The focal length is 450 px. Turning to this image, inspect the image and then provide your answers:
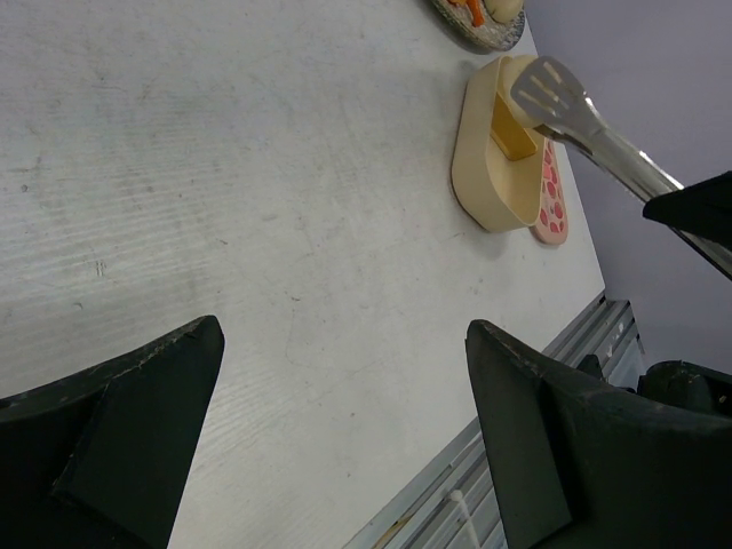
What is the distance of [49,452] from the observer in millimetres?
69

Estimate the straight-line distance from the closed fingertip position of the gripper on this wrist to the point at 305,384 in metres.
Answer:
0.140

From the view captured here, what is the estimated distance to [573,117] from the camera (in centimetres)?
35.3

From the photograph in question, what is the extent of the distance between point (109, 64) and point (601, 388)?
0.855 ft

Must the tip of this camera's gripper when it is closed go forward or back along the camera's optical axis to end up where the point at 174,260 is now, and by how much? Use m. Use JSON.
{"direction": "forward", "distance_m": 0.086}

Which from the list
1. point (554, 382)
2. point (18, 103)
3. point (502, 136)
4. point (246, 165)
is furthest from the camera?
point (502, 136)

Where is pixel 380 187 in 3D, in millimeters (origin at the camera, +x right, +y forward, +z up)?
(18, 357, 73)

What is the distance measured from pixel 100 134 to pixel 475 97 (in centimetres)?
35.2

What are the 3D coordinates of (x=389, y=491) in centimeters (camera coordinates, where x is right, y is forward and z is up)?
(2.2, 31.1, -14.8)

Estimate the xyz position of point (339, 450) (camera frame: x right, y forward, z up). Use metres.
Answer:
(-0.012, 0.288, -0.110)

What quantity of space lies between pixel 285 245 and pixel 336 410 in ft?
0.365

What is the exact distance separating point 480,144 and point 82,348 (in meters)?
0.346

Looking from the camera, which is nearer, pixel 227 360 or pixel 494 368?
pixel 494 368

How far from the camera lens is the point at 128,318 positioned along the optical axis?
215mm

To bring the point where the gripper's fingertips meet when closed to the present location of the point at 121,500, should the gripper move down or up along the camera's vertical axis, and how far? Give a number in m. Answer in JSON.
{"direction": "down", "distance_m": 0.028}

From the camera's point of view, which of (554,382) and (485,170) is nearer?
(554,382)

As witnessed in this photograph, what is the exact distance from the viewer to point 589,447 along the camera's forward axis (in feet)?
0.230

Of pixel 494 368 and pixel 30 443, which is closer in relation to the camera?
pixel 30 443

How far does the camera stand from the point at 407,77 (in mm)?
409

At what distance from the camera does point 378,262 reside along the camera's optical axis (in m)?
0.341

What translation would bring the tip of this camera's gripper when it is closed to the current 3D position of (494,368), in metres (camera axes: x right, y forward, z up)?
(0.042, -0.031, -0.007)

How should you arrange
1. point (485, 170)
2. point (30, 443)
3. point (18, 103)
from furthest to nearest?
1. point (485, 170)
2. point (18, 103)
3. point (30, 443)

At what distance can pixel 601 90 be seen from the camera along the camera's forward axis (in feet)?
2.115

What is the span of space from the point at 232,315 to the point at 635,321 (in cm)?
70.3

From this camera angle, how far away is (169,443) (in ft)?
0.368

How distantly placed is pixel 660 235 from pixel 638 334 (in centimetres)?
17.0

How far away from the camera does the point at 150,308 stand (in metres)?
0.223
